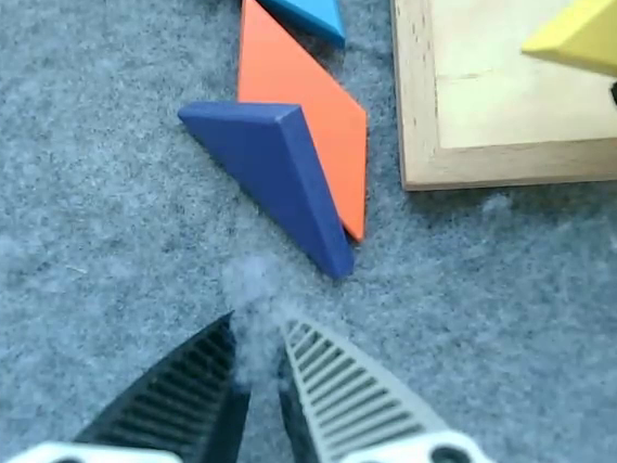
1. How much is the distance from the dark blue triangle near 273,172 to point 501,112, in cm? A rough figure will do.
About 7 centimetres.
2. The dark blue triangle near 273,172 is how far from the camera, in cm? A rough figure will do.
It's about 12 centimetres away.
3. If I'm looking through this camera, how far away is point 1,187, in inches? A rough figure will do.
The camera is 6 inches from point 1,187.
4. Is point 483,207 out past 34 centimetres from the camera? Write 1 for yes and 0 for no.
0
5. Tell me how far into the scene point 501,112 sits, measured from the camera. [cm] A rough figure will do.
13 centimetres or so.
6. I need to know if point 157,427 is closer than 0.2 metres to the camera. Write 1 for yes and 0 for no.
1
